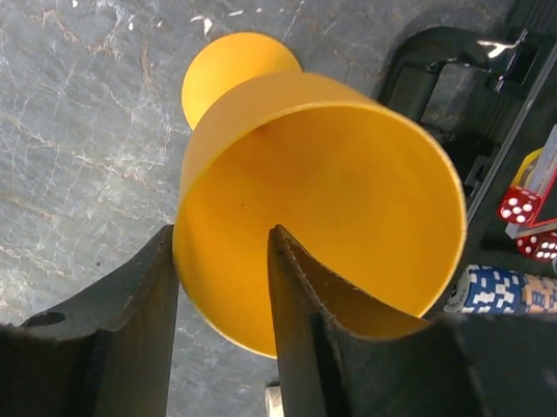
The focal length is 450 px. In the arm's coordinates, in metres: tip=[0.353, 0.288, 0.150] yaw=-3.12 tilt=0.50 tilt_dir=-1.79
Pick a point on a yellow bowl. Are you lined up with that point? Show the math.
Yellow bowl: pixel (308, 160)
Spot straight below the gripper: (214, 194)
Error right in the image ≈ 0.043 m
Error up in the image ≈ 0.006 m
Image right, in the arm's axes = (cos(yaw), sin(yaw)) = (cos(-3.12), sin(-3.12)) = (-1.000, -0.022)
Image up, in the arm's axes = (-sin(yaw), cos(yaw)) = (0.022, -1.000)
Move = error right · image right + error up · image up = 0.043 · (-1.000, -0.022) + 0.006 · (0.022, -1.000) = (-0.043, -0.007) m
New position = tip + move = (0.353, 0.288) + (-0.043, -0.007) = (0.310, 0.281) m
Distance to move = √((-0.043)² + (-0.007)²) = 0.044 m
Lined up (within 0.02 m)? 0.044 ≥ 0.02, so no
